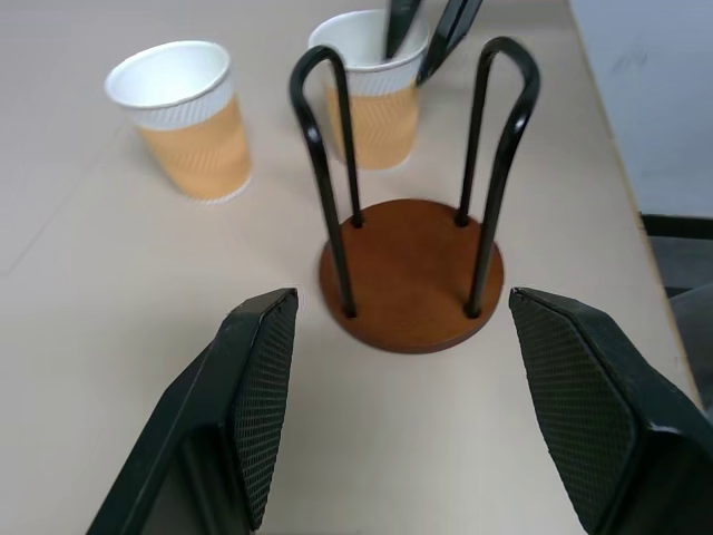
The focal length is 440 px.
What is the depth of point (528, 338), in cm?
9.6
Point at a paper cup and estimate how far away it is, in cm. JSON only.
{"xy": [174, 88], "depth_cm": 29.1}
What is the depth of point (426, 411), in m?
0.207
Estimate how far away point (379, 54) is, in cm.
28.7
